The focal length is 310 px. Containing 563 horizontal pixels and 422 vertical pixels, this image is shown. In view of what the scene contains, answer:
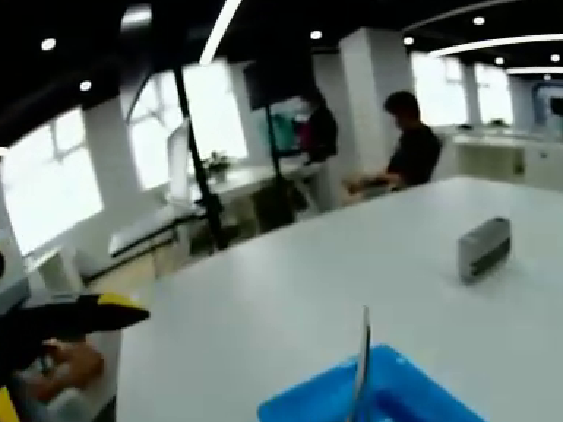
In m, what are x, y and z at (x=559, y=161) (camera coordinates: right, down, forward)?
(2.054, -0.547, 1.675)

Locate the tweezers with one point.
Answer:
[360, 377]

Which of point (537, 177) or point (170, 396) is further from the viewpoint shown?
point (537, 177)

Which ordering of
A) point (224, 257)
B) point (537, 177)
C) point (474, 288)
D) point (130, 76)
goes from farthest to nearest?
1. point (537, 177)
2. point (130, 76)
3. point (224, 257)
4. point (474, 288)

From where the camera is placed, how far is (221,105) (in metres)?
4.111

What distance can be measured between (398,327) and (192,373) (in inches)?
10.27

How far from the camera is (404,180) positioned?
6.178 feet

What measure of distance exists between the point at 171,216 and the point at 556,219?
3.202 ft

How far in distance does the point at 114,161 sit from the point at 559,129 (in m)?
6.579

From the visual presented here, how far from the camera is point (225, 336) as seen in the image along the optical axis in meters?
0.398

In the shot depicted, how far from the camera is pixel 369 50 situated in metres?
3.525

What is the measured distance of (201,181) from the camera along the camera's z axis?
3.095 ft

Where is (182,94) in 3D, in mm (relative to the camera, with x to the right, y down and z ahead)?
(-317, -368, 880)

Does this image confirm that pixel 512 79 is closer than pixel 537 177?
No

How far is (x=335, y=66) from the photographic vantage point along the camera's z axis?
4447mm

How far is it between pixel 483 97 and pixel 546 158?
4336 mm

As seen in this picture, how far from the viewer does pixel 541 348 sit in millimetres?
208

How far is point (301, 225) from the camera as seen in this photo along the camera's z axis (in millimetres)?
813
